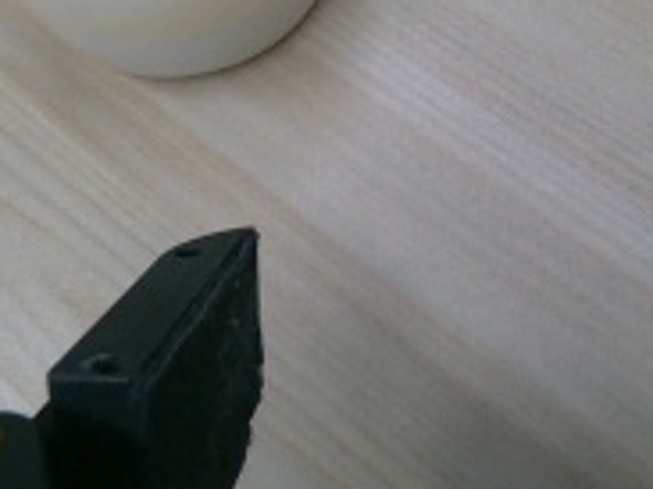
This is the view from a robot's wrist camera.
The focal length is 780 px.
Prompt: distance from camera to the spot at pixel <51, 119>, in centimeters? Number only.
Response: 16.5

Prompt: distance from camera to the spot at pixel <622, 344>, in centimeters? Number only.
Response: 12.8

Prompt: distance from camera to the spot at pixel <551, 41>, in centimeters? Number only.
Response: 15.0

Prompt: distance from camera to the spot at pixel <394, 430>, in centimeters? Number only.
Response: 13.2

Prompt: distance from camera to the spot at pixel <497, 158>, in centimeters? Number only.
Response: 14.4

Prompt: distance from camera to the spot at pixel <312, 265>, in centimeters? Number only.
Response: 14.4

